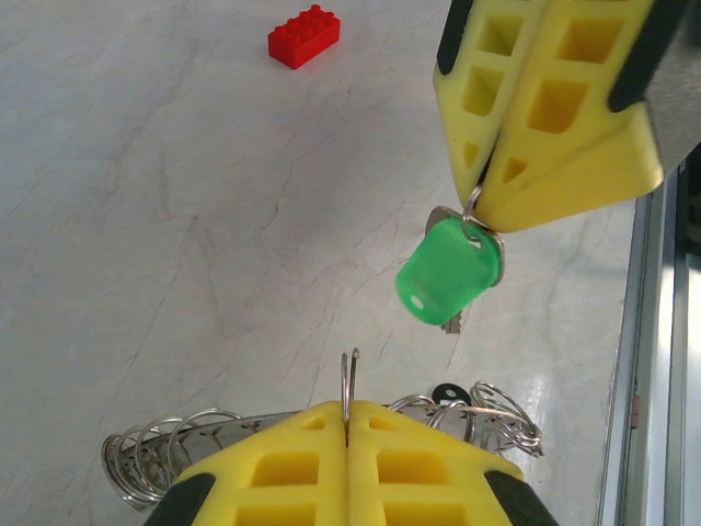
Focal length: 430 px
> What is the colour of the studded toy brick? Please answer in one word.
Red
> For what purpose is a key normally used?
A key is normally used to lock or unlock something, such as a door.
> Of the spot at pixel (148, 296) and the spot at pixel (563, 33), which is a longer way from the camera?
spot at pixel (148, 296)
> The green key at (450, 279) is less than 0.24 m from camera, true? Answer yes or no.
yes
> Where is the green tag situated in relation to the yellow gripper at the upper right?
The green tag is hanging beneath the tip of the yellow gripper at the upper right.
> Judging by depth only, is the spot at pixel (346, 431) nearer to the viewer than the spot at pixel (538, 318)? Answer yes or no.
yes
